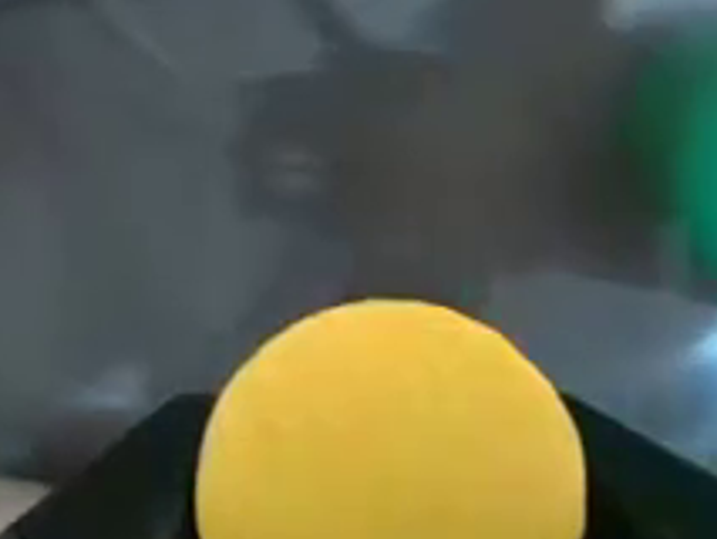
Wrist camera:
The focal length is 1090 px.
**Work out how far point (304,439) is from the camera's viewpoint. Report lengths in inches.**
3.1 inches

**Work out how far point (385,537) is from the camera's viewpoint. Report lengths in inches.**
3.1 inches

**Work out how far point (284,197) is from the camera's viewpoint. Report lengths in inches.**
7.1 inches

